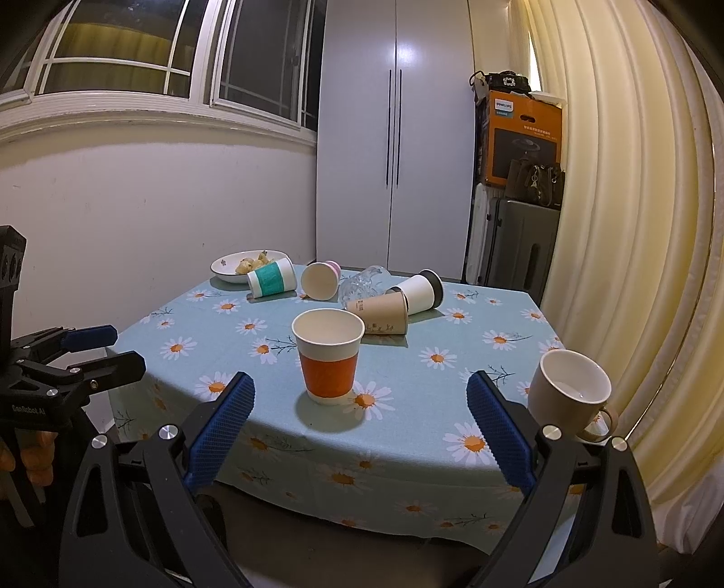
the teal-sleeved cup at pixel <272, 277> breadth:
6.5 centimeters
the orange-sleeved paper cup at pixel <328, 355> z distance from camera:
26.1 centimeters
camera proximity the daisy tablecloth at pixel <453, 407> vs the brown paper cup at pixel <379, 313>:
The daisy tablecloth
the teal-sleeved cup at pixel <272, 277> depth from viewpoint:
53.8 centimeters
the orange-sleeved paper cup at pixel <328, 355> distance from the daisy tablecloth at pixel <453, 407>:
16.1 centimeters
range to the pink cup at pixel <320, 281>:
54.3 centimeters
